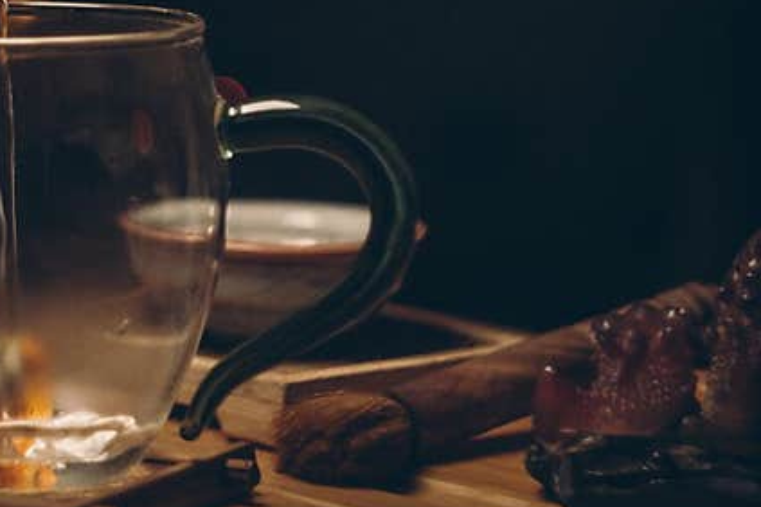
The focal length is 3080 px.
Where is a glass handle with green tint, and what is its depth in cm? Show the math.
Location: (367, 263)
Edges: (195, 435), (353, 112)
Size in pixels = sqrt((353 - 195)**2 + (435 - 112)**2) = 360 px
Physical size ~ 6.7 cm
Depth = focal length * physical size / size in pixels = 3080 * 6.7 / 360 = 57.3 cm
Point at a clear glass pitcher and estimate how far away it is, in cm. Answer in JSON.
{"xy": [56, 225], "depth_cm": 57.0}
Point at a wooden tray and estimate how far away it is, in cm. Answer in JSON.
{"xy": [134, 497], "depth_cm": 57.1}
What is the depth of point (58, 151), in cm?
57.1
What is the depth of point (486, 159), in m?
0.801
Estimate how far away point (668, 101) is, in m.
0.755
